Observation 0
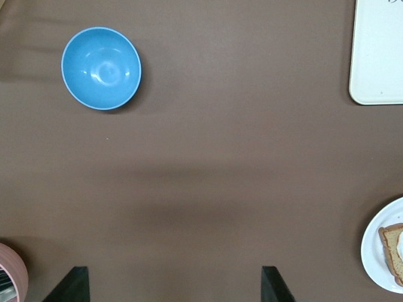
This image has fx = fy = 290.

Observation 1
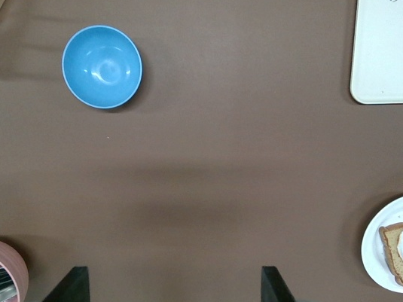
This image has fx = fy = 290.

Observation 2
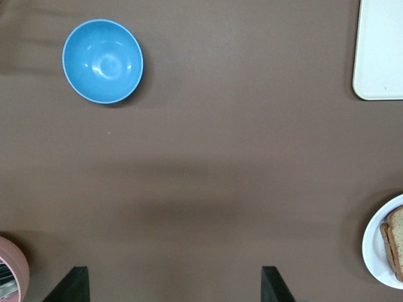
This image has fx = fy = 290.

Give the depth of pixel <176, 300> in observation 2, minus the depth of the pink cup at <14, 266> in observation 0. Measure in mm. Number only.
90
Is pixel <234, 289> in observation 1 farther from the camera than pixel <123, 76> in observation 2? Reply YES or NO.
YES
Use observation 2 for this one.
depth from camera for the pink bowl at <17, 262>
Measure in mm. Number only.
550
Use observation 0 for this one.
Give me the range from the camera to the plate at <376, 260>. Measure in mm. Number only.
604
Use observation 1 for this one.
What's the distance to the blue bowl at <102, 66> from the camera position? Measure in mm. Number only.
533
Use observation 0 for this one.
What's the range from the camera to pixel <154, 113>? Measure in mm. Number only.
560
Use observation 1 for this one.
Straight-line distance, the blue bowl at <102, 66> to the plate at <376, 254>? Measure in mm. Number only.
664
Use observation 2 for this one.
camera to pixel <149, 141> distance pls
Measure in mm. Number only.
568
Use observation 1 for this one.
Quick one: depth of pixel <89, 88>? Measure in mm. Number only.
529
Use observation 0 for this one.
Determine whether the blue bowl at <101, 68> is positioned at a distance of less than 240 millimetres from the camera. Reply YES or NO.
NO
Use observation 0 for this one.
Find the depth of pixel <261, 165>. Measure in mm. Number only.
584
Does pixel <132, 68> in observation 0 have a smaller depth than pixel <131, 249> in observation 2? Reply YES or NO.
YES
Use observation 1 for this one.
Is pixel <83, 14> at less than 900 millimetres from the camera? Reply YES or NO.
YES
